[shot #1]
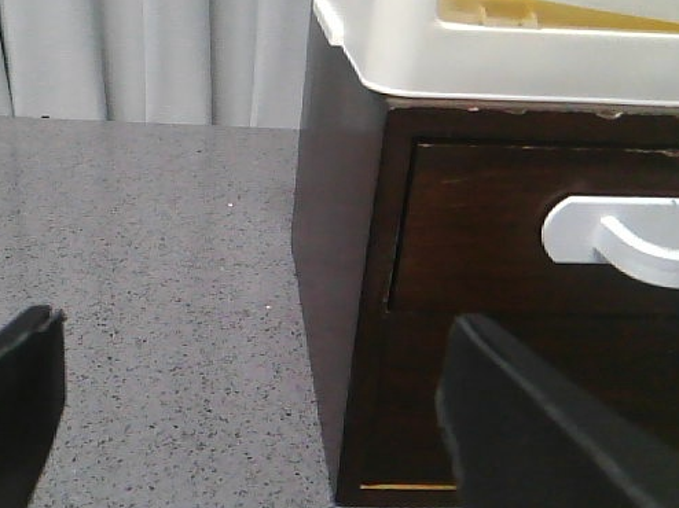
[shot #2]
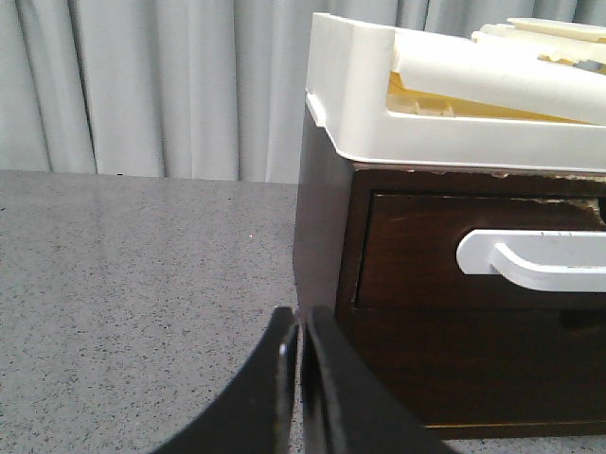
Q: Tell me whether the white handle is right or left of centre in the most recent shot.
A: right
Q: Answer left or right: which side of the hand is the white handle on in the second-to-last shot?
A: right
